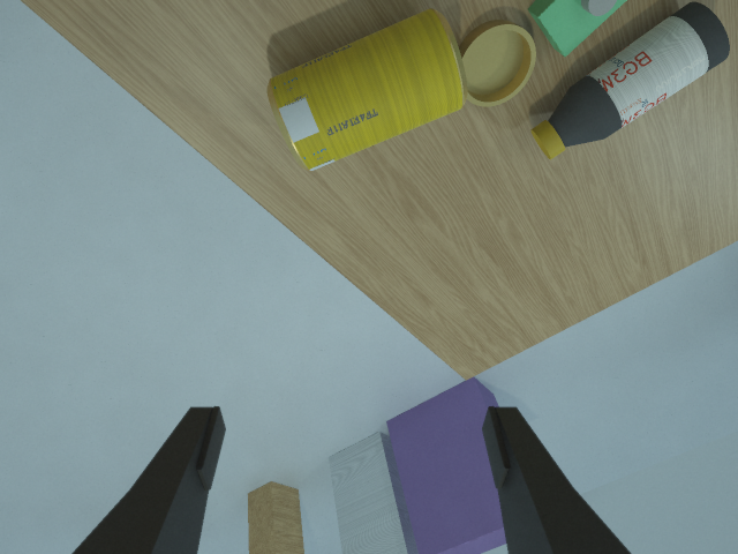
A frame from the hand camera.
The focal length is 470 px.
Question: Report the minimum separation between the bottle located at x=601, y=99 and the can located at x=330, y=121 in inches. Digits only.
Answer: 3.3

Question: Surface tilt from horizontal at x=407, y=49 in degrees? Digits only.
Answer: 53

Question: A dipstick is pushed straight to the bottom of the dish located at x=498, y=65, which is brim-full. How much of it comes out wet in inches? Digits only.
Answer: 0.4

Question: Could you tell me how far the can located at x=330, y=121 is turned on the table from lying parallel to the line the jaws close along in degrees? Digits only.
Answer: 20

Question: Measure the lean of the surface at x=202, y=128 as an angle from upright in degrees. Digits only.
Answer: 90

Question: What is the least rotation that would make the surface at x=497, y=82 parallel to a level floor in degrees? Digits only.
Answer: 1

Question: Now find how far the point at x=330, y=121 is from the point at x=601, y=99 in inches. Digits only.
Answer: 8.2

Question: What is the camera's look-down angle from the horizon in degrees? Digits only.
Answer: 43

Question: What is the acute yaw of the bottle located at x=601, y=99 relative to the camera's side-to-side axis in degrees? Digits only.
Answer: 36

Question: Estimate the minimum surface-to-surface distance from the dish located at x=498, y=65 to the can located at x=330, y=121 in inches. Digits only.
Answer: 0.3

